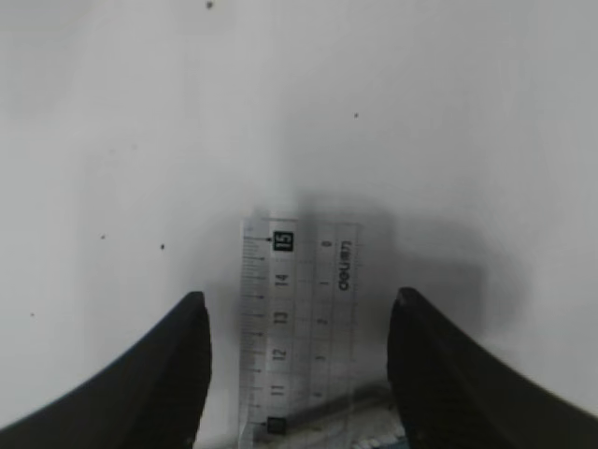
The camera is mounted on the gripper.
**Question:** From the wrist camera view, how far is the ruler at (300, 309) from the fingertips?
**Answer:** 4 millimeters

